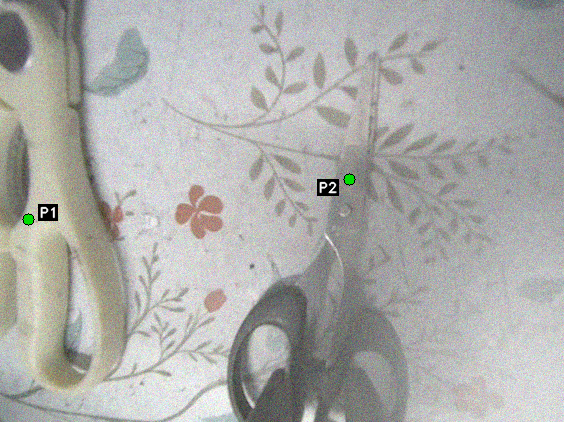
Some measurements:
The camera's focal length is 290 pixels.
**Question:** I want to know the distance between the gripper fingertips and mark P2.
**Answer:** Approx. 2.5 inches

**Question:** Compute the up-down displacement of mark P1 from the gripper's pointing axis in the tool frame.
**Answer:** 1.8 inches up

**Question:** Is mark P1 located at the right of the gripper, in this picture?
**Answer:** No

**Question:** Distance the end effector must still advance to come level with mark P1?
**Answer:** Approx. 0.8 inches

